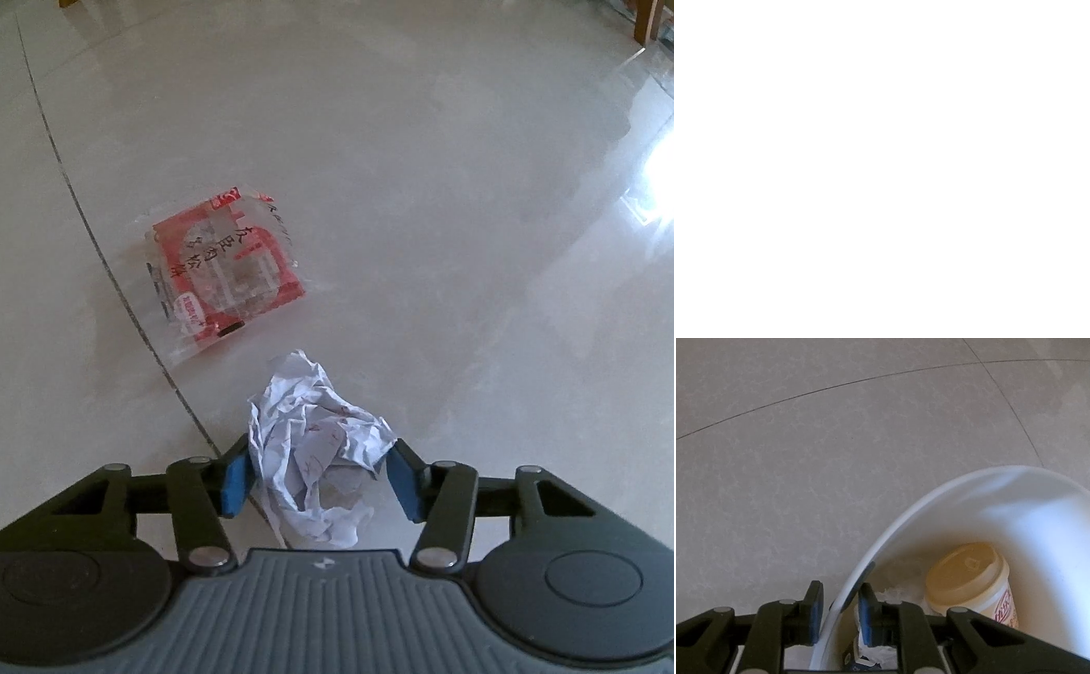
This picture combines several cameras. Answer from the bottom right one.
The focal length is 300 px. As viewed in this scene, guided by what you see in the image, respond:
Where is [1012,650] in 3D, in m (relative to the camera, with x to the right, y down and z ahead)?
(0.035, 0.037, 0.066)

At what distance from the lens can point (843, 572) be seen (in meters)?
0.330

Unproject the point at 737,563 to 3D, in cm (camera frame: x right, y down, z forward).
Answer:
(-16.8, 6.7, 31.0)

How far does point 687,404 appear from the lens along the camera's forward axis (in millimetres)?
355

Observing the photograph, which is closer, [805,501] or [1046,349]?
[805,501]

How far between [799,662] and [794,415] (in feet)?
1.020

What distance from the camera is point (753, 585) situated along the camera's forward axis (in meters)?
0.306

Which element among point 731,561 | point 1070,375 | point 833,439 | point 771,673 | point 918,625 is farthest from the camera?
point 1070,375

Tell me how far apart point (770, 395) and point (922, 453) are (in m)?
0.229

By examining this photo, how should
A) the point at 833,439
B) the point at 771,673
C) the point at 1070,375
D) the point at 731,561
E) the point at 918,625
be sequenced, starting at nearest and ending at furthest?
the point at 771,673 < the point at 918,625 < the point at 731,561 < the point at 833,439 < the point at 1070,375

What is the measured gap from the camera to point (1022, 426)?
0.456 meters

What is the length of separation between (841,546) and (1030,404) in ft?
1.383

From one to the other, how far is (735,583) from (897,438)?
0.907 feet

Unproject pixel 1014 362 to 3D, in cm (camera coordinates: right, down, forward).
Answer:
(27.0, -28.4, 50.1)

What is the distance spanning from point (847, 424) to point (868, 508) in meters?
0.120

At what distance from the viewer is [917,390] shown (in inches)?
16.83

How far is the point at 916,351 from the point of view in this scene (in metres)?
0.454

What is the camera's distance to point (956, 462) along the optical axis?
0.404 m

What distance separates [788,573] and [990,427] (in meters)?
0.362

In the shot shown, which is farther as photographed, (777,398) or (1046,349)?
(1046,349)

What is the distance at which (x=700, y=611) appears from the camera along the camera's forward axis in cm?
28.5

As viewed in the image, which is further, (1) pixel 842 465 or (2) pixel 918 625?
(1) pixel 842 465

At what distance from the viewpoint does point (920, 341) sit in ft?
1.521
